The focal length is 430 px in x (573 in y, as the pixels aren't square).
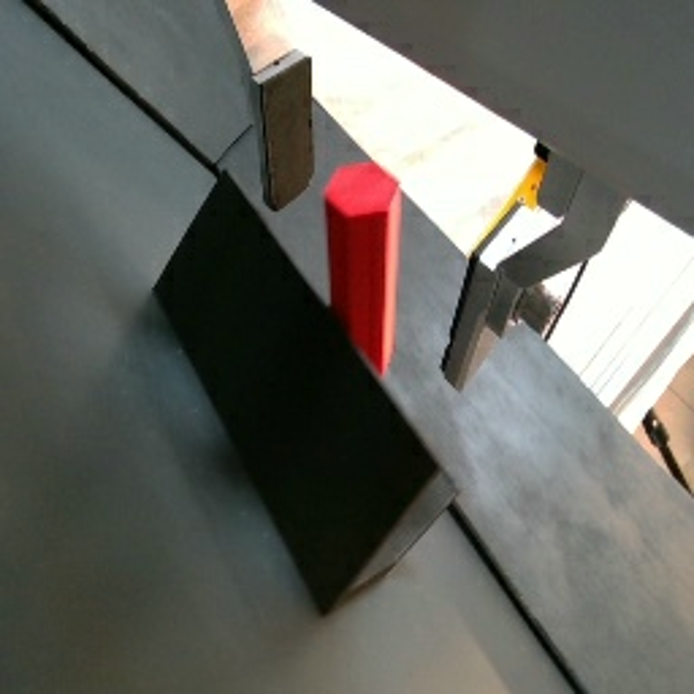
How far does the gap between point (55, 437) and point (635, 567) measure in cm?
39.7

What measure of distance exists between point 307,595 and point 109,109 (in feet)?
1.013

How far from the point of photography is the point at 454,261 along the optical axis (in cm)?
48.0

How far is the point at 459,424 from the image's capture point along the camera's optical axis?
0.371 m

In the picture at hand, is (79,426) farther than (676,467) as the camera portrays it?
No

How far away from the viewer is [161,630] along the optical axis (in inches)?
3.19

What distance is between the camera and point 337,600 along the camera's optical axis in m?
0.123

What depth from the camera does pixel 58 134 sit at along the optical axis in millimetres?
202

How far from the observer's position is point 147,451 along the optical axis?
0.363 feet

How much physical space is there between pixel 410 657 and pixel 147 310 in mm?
134

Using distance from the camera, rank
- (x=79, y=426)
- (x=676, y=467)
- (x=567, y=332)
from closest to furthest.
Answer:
(x=79, y=426), (x=567, y=332), (x=676, y=467)

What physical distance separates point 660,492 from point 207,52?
55.8cm

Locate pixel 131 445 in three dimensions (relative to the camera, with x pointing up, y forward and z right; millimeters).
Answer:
(-18, 107, -53)

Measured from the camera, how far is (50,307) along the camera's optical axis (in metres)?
0.116

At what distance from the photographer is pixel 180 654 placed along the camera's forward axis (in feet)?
0.265

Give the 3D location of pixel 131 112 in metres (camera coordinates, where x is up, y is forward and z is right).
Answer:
(0.155, 0.365, -0.180)

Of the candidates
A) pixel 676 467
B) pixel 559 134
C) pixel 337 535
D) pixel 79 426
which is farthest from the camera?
pixel 676 467

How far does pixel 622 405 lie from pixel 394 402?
428 millimetres

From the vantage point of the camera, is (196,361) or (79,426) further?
(196,361)

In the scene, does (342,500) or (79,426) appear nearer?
(79,426)

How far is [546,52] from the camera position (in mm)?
62

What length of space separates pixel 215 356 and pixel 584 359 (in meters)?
0.461

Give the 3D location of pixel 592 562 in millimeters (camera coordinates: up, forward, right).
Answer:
(-124, 326, 197)
